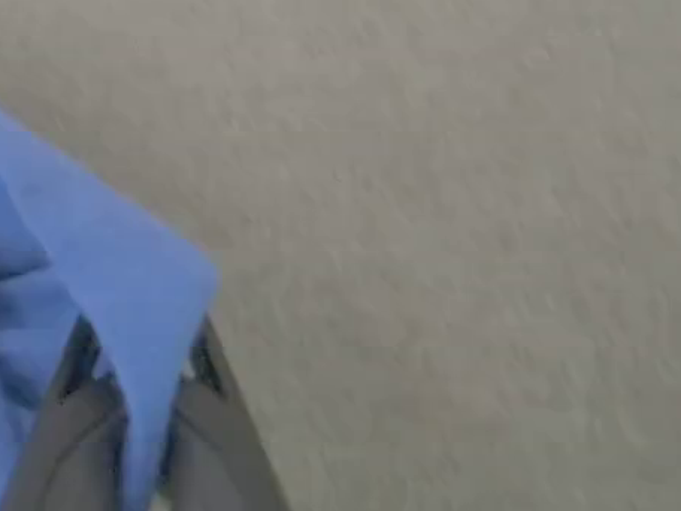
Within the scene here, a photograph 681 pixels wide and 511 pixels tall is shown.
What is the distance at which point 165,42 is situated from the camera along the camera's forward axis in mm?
261

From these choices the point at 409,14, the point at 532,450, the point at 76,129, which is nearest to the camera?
the point at 532,450

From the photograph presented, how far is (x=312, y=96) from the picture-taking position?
0.839 feet

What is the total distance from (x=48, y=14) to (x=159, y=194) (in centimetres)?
10.0

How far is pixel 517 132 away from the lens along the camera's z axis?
0.261 meters

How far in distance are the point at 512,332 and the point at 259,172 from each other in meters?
0.085

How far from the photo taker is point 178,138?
23.7cm

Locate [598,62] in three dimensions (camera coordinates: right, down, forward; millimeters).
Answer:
(90, -70, 288)

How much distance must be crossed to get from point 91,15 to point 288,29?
7.6cm

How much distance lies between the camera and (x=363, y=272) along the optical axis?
22.1cm

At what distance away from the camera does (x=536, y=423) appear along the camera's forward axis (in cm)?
20.8

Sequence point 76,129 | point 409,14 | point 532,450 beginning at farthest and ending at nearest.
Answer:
1. point 409,14
2. point 76,129
3. point 532,450

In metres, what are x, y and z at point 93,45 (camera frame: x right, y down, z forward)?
(-0.089, -0.077, 0.255)

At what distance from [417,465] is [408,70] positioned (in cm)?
13.8

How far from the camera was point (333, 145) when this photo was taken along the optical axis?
0.246 metres

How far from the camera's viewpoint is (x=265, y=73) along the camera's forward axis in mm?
258

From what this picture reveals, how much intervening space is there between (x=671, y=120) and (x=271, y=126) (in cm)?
13.4

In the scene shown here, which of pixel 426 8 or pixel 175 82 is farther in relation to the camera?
pixel 426 8

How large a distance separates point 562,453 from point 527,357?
0.082 ft

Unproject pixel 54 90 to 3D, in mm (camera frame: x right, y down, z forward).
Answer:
(-98, -57, 240)

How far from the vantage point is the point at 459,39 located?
284 millimetres

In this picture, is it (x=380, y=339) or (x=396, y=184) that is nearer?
(x=380, y=339)

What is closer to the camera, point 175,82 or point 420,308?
point 420,308
